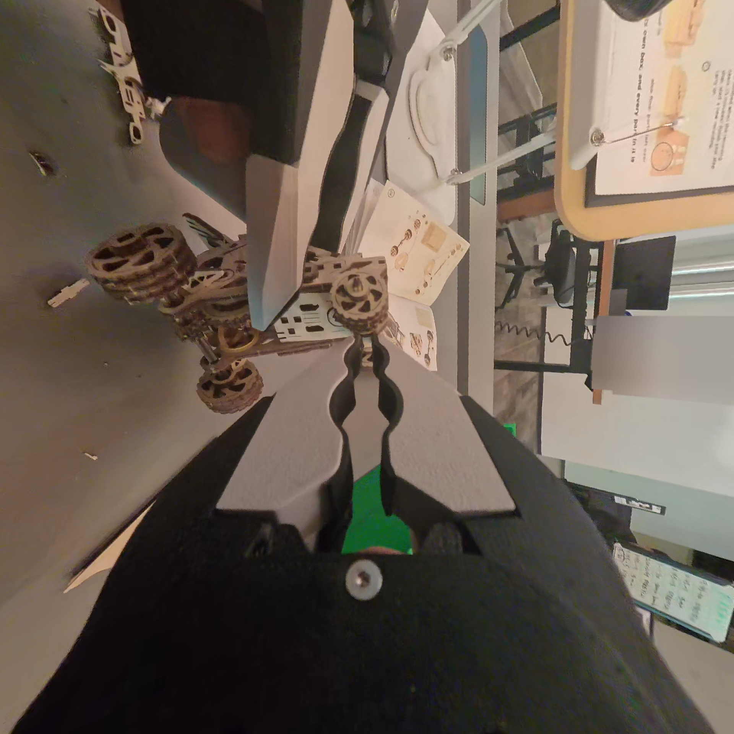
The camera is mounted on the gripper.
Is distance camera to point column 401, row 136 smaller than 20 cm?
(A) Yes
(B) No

B

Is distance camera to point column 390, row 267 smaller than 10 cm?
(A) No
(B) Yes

A

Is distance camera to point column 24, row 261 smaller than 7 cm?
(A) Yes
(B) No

B

